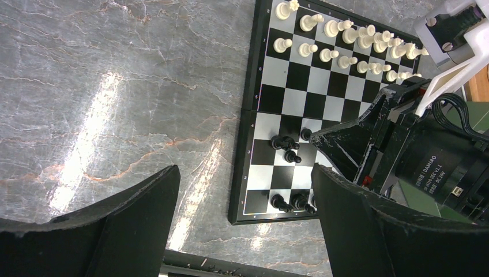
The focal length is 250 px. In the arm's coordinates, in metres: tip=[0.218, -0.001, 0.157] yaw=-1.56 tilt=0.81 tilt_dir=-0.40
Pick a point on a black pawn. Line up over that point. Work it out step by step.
Black pawn: pixel (279, 204)
Spot straight below the gripper: (195, 137)
Error right in the image: about 0.100 m
Error up in the image: about -0.091 m
Image right, in the arm's axes = (cos(yaw), sin(yaw)) = (cos(-1.56), sin(-1.56)) = (0.011, -1.000)
Image up, in the arm's axes = (-sin(yaw), cos(yaw)) = (1.000, 0.011)
Move = error right * image right + error up * image up = 0.100 * (0.011, -1.000) + (-0.091) * (1.000, 0.011) = (-0.090, -0.101) m
Goal = tip + move = (0.218, -0.001) + (-0.090, -0.101) = (0.128, -0.102) m
Distance to move = sqrt((-0.090)^2 + (-0.101)^2) = 0.135 m
Lined up already (within 0.02 m)? 0.135 >= 0.02, so no
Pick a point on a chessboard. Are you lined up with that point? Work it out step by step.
Chessboard: pixel (306, 93)
Spot straight below the gripper: (195, 137)
Error right in the image: about 0.137 m
Error up in the image: about 0.050 m
Image right, in the arm's axes = (cos(yaw), sin(yaw)) = (cos(-1.56), sin(-1.56)) = (0.011, -1.000)
Image up, in the arm's axes = (-sin(yaw), cos(yaw)) = (1.000, 0.011)
Move = error right * image right + error up * image up = 0.137 * (0.011, -1.000) + 0.050 * (1.000, 0.011) = (0.052, -0.136) m
Goal = tip + move = (0.218, -0.001) + (0.052, -0.136) = (0.270, -0.137) m
Distance to move = sqrt(0.052^2 + (-0.136)^2) = 0.146 m
Lined up (within 0.02 m)? 0.146 >= 0.02, so no
